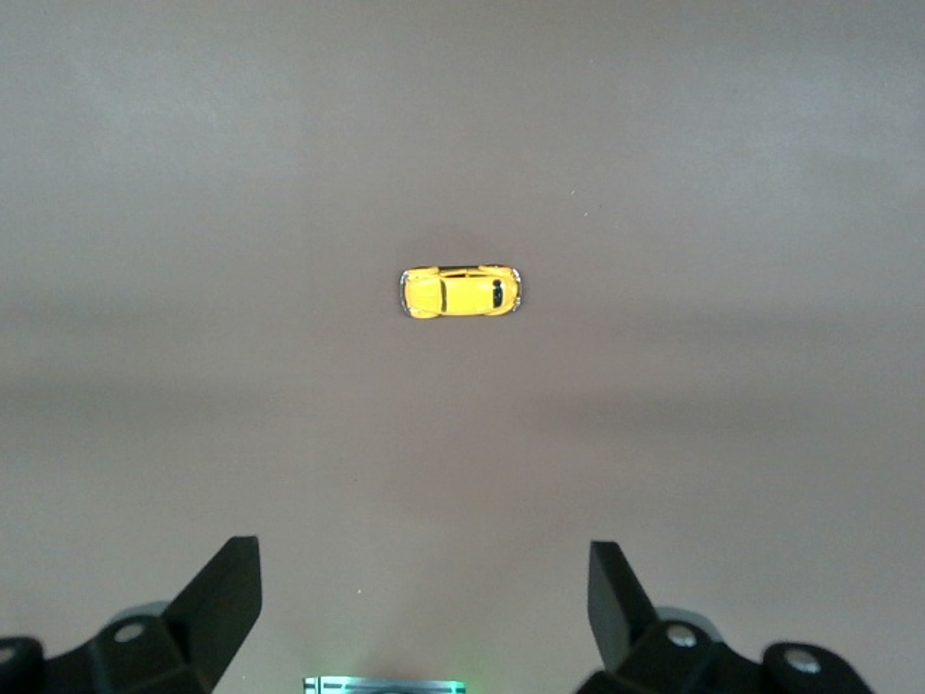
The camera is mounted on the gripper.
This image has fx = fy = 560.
- the yellow beetle car up/down offset (gripper frame): 72 millimeters up
- end effector approach offset of the yellow beetle car: 356 millimeters
- end effector lateral offset to the yellow beetle car: 9 millimeters right
